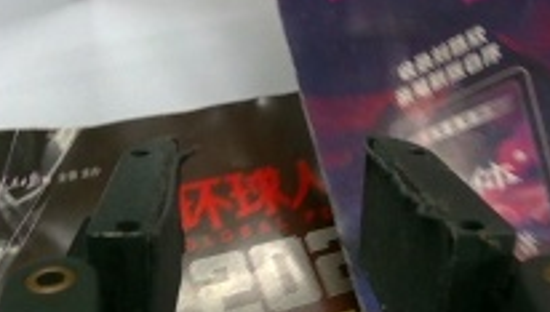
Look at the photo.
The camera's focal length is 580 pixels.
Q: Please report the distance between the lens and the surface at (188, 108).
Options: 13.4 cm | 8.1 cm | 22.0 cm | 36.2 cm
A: 22.0 cm
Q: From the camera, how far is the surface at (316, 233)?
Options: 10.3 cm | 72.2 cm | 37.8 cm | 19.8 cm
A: 19.8 cm
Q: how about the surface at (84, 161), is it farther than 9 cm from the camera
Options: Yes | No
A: Yes
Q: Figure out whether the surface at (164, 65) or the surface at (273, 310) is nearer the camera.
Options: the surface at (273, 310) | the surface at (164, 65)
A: the surface at (273, 310)
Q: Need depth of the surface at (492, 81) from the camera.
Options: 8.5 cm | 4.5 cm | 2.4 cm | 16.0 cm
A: 16.0 cm
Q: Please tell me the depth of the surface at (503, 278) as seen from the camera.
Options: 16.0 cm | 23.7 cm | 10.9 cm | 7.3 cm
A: 7.3 cm
